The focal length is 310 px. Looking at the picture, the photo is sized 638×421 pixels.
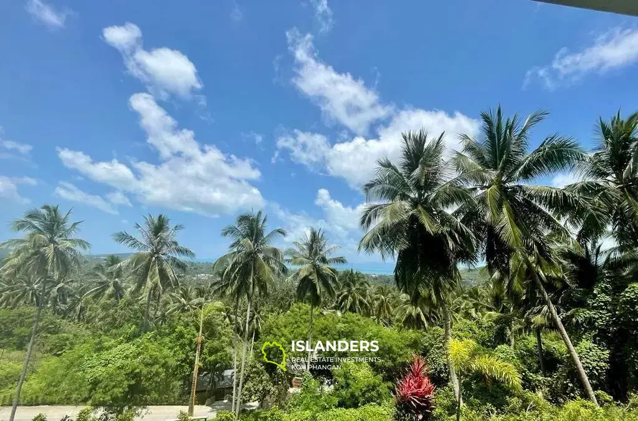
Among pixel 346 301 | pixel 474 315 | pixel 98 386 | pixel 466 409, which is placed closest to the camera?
pixel 466 409

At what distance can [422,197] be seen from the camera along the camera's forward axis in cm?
1149

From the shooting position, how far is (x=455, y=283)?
12.0 meters

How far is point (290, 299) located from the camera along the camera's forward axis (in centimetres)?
3144

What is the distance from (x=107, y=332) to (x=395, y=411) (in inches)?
604

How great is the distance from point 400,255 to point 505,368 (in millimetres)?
4600

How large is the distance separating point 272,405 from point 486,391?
11853mm

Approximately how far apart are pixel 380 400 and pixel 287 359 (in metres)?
6.35

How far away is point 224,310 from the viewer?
23.8 metres

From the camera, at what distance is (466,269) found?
40.1 feet

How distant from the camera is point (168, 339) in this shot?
16250mm

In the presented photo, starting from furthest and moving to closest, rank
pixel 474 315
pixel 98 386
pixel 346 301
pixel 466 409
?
pixel 346 301, pixel 474 315, pixel 98 386, pixel 466 409

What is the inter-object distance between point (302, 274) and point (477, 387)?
10090mm

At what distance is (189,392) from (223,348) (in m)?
3.37

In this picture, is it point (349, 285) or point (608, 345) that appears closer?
point (608, 345)

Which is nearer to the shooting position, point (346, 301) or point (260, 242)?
point (260, 242)

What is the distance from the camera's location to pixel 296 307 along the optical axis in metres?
20.1

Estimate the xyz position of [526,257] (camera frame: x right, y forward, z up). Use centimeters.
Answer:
(648, 959, -146)

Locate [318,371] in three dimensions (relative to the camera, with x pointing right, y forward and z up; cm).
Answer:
(-5, 1755, -920)

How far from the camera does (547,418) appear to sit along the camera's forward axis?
23.4 feet

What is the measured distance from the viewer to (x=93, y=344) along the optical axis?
15.0 metres

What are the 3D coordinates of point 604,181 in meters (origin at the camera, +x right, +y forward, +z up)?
(9.64, 10.34, 0.99)

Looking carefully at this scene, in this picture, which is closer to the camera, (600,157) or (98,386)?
(600,157)
